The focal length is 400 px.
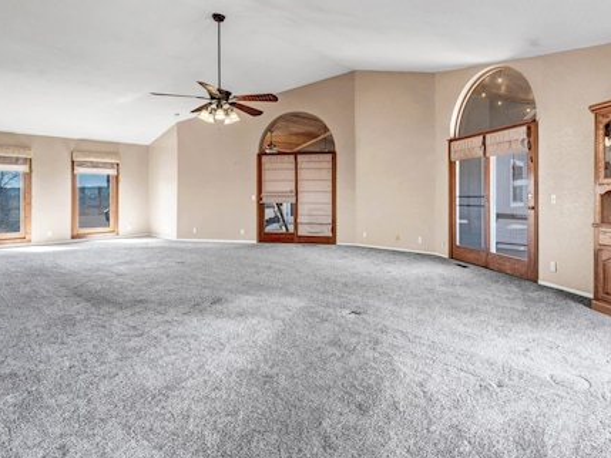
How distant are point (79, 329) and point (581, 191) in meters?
4.99

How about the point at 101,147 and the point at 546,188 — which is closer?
the point at 546,188

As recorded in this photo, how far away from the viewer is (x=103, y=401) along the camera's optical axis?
2391mm

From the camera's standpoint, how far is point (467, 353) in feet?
9.12

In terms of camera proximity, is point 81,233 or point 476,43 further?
point 81,233

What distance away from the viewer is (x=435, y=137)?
6.80 metres

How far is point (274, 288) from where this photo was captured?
16.2 feet

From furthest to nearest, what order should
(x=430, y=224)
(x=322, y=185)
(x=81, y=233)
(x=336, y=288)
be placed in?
(x=81, y=233) > (x=322, y=185) > (x=430, y=224) > (x=336, y=288)

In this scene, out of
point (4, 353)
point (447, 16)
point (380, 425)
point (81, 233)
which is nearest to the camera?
point (380, 425)

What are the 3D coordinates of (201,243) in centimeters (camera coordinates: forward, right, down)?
(934, -224, 30)

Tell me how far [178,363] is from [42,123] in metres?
8.27

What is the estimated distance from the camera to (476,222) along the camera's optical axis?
5.97 m

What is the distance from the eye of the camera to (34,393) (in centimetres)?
254

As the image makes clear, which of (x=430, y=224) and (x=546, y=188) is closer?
(x=546, y=188)

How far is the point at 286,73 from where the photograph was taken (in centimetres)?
765

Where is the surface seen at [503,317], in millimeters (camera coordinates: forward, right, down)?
(3497, 1777, 791)

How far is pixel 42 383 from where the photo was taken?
2.66 m

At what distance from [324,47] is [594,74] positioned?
3.78 meters

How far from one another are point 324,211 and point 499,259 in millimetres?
4086

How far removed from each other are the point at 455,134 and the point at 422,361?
4.79 m

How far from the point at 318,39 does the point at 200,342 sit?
176 inches

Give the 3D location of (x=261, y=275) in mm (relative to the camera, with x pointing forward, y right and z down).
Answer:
(5698, -569, 616)

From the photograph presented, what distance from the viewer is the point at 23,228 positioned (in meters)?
9.71
